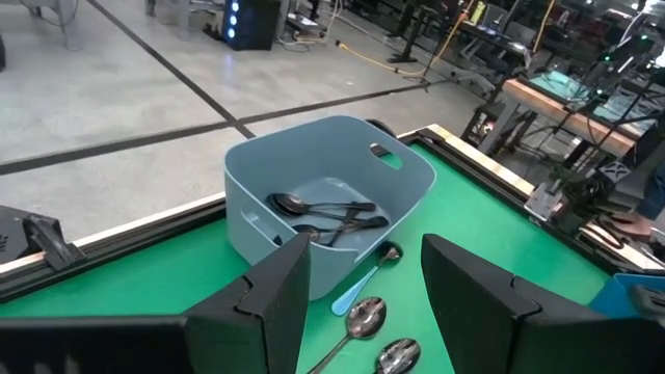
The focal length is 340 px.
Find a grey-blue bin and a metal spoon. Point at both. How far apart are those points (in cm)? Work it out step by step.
Grey-blue bin: pixel (313, 161), depth ≈ 53.0 cm
Metal spoon: pixel (398, 357), depth ≈ 35.6 cm
Gap in the image plane ≈ 24.5 cm
Depth gap = 53.0 - 35.6 = 17.4 cm
Total distance = √(gap in the image plane² + depth gap²) = √(24.5² + 17.4²) = 30.1 cm
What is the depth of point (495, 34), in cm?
376.8
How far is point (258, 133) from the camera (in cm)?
214.8
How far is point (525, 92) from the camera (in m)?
1.744
